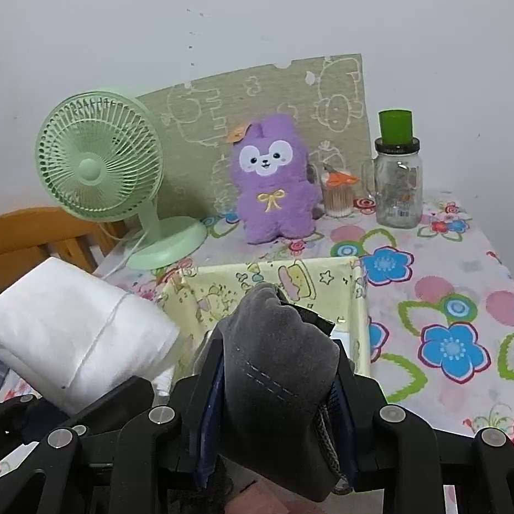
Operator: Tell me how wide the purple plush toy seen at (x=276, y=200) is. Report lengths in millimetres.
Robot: Around 120 mm
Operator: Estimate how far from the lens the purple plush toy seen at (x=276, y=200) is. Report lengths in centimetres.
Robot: Around 53.4 cm
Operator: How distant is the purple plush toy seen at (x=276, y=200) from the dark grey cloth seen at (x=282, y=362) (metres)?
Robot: Around 0.463 m
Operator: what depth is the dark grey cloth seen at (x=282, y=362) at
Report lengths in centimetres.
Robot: Around 8.9 cm
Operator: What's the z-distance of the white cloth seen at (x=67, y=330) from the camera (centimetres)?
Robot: Around 12.6 cm
